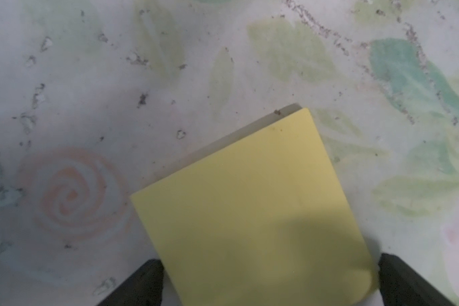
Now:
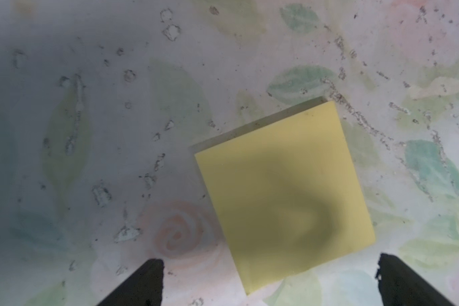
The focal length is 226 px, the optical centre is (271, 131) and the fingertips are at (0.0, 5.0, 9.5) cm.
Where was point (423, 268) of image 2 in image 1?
[409, 216]
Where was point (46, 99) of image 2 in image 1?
out of view
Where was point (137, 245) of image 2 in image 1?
[20, 212]
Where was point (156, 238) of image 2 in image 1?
[44, 200]
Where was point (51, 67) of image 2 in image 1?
out of view
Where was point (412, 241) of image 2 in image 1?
[390, 180]
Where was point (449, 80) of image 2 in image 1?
out of view
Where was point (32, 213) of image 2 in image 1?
out of view
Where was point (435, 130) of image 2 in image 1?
[408, 22]
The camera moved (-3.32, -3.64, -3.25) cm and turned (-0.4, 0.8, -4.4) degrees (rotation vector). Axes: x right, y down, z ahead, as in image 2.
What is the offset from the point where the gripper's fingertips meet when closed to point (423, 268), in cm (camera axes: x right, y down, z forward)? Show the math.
Match in image 1: (409, 216)
Lens distortion: small, but non-square pixels can throw off triangulation
Estimated depth ≈ 13.1 cm
Right of the camera ≈ 8.9 cm
Down from the camera ≈ 7.4 cm
Offset = (right, down, depth) − fingertips = (8.9, 7.4, 13.1) − (0.0, 5.0, 9.5) = (8.9, 2.4, 3.6) cm
Would the fingertips close on that exact spot? no
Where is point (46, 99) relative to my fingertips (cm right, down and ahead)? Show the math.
Match in image 1: out of view, so can't triangulate
Estimated depth ≈ 11.6 cm
Right of the camera = (x − centre x) × depth / focal length = (46 − 271) × 11.6 / 226 = -11.5 cm
Down from the camera = (y − centre y) × depth / focal length = (99 − 131) × 11.6 / 226 = -1.6 cm
Offset = (right, down, depth) − fingertips = (-11.5, -1.6, 11.6) − (0.0, 5.0, 9.5) = (-11.5, -6.6, 2.1) cm
Would the fingertips close on that exact spot? no
